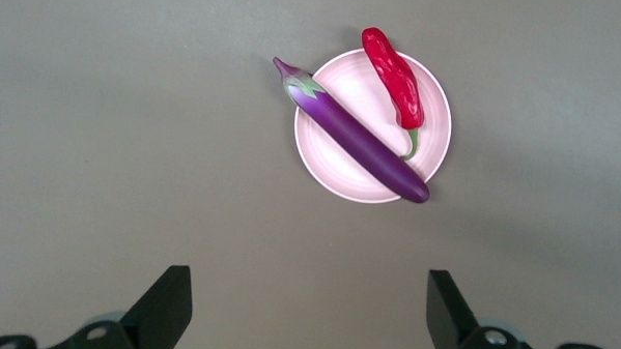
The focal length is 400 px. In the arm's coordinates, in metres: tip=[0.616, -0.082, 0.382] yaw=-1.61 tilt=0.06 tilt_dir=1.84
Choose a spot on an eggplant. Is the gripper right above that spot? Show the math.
Eggplant: at (307, 94)
Going straight down, the gripper lands at: (345, 157)
Gap right in the image ≈ -0.041 m
Gap up in the image ≈ 0.083 m
Image right, in the arm's axes = (cos(yaw), sin(yaw)) = (cos(-1.61), sin(-1.61)) = (-0.039, -0.999)
Image up, in the arm's axes = (-sin(yaw), cos(yaw)) = (0.999, -0.039)
Move = gap right × image right + gap up × image up = -0.041 × (-0.039, -0.999) + 0.083 × (0.999, -0.039) = (0.085, 0.038) m
New position = tip + move = (0.616, -0.082) + (0.085, 0.038) = (0.701, -0.044) m
Length of the move = √(0.085² + 0.038²) = 0.093 m
Lined up (within 0.02 m)? 0.093 ≥ 0.02, so no
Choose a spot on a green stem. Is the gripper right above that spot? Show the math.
Green stem: at (413, 134)
Going straight down, the gripper lands at: (345, 157)
Gap right in the image ≈ 0.088 m
Gap up in the image ≈ 0.030 m
Image right, in the arm's axes = (cos(yaw), sin(yaw)) = (cos(-1.61), sin(-1.61)) = (-0.039, -0.999)
Image up, in the arm's axes = (-sin(yaw), cos(yaw)) = (0.999, -0.039)
Move = gap right × image right + gap up × image up = 0.088 × (-0.039, -0.999) + 0.030 × (0.999, -0.039) = (0.027, -0.089) m
New position = tip + move = (0.616, -0.082) + (0.027, -0.089) = (0.643, -0.171) m
Length of the move = √(0.027² + (-0.089)²) = 0.093 m
Lined up (within 0.02 m)? 0.093 ≥ 0.02, so no
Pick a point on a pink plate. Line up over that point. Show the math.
Pink plate: at (348, 77)
Going straight down, the gripper lands at: (345, 157)
Gap right in the image ≈ 0.007 m
Gap up in the image ≈ 0.105 m
Image right, in the arm's axes = (cos(yaw), sin(yaw)) = (cos(-1.61), sin(-1.61)) = (-0.039, -0.999)
Image up, in the arm's axes = (-sin(yaw), cos(yaw)) = (0.999, -0.039)
Move = gap right × image right + gap up × image up = 0.007 × (-0.039, -0.999) + 0.105 × (0.999, -0.039) = (0.105, -0.011) m
New position = tip + move = (0.616, -0.082) + (0.105, -0.011) = (0.721, -0.093) m
Length of the move = √(0.105² + (-0.011)²) = 0.106 m
Already lined up (within 0.02 m)? 0.106 ≥ 0.02, so no
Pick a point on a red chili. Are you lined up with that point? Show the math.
Red chili: at (397, 77)
Going straight down, the gripper lands at: (345, 157)
Gap right in the image ≈ 0.065 m
Gap up in the image ≈ 0.102 m
Image right, in the arm's axes = (cos(yaw), sin(yaw)) = (cos(-1.61), sin(-1.61)) = (-0.039, -0.999)
Image up, in the arm's axes = (-sin(yaw), cos(yaw)) = (0.999, -0.039)
Move = gap right × image right + gap up × image up = 0.065 × (-0.039, -0.999) + 0.102 × (0.999, -0.039) = (0.099, -0.069) m
New position = tip + move = (0.616, -0.082) + (0.099, -0.069) = (0.715, -0.151) m
Length of the move = √(0.099² + (-0.069)²) = 0.121 m
Lined up (within 0.02 m)? 0.121 ≥ 0.02, so no
